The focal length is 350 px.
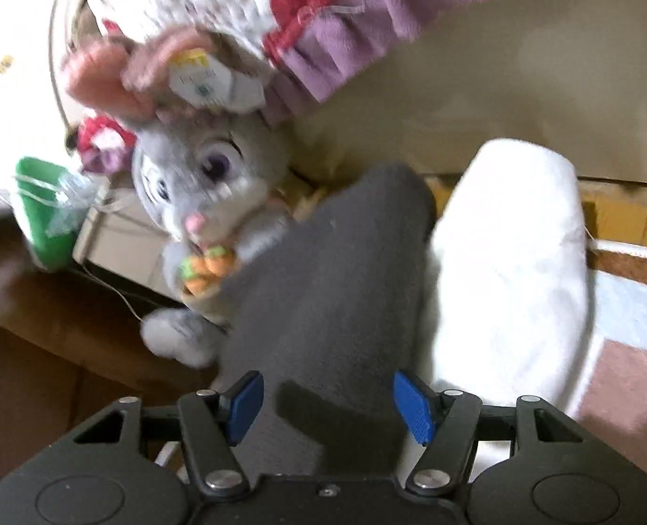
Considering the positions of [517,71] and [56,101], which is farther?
[56,101]

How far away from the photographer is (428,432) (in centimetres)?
8.8

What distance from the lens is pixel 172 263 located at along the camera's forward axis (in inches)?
17.38

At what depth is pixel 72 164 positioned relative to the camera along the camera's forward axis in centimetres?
54.2

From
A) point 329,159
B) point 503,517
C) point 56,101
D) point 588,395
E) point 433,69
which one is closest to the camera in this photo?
point 503,517

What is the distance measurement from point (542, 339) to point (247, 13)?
28.2 cm

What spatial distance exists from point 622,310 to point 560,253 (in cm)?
5.8

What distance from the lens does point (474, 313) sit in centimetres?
16.4

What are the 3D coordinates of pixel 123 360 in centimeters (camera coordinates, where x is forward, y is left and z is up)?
(45.1, 29.9, -13.9)

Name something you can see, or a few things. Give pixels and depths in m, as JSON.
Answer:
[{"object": "green container", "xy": [46, 217], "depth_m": 0.501}]

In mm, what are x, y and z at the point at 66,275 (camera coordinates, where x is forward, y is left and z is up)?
(582, 523, -12)

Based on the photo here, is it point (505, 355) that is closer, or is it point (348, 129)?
point (505, 355)

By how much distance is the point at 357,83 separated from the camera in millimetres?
255

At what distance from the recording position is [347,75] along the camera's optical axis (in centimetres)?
22.1

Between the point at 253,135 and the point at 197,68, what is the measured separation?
139 millimetres

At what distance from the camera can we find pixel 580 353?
0.533ft

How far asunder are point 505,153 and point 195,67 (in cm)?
24.6

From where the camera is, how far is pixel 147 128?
354mm
